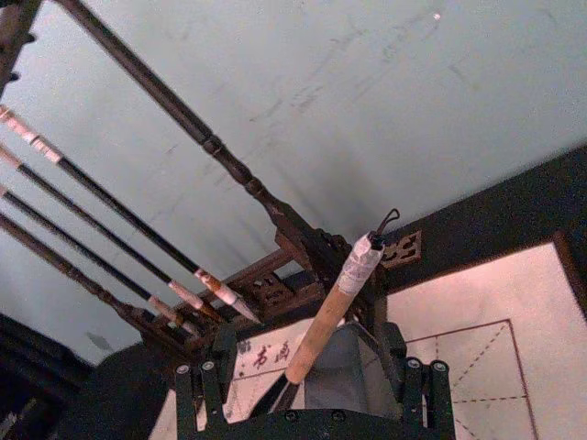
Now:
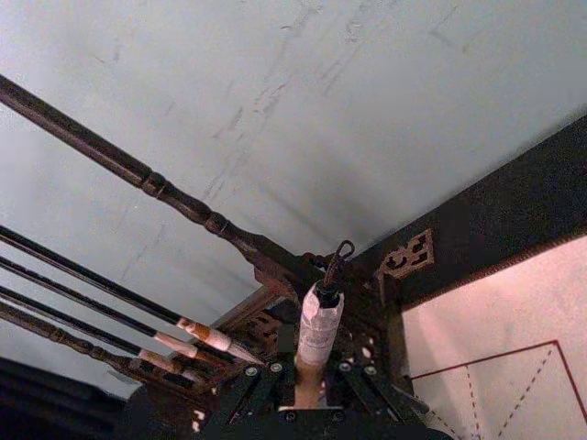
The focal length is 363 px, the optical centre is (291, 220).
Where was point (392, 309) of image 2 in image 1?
[380, 291]
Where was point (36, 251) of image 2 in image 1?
[90, 184]
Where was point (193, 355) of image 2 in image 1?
[199, 307]
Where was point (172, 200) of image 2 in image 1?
[224, 160]
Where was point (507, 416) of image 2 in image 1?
[463, 372]
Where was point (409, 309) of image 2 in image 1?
[394, 292]
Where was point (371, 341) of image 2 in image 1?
[359, 310]
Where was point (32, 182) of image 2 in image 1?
[72, 133]
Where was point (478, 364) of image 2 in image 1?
[445, 335]
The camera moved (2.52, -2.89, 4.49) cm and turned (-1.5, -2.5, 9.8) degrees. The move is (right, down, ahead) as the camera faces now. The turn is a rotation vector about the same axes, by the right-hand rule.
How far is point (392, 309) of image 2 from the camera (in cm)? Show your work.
Same point in image 1: (380, 291)
Lens distortion: small
Corrected for the turn = (380, 291) rotated by (1.5, 2.5, -9.8) degrees = (407, 264)
Parallax in y = 264 − 309 = -45 px
Pixels from centre = 264 − 220 = 44 px
Depth = (focal length × move down − pixels from centre × move ahead) ÷ parallax = (363 × (-2.89) − 44 × 4.49) ÷ (-45) = (-1049.07 − 197.56) ÷ (-45) = -1246.63 ÷ (-45) = 27.7 cm
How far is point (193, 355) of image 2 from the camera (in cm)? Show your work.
Same point in image 1: (199, 307)
Lens distortion: small
Corrected for the turn = (199, 307) rotated by (1.5, 2.5, -9.8) degrees = (231, 309)
Parallax in y = 309 − 355 = -46 px
Pixels from centre = 309 − 220 = 89 px
Depth = (focal length × move down − pixels from centre × move ahead) ÷ parallax = (363 × (-2.89) − 89 × 4.49) ÷ (-46) = (-1049.07 − 399.61) ÷ (-46) = -1448.68 ÷ (-46) = 31.5 cm
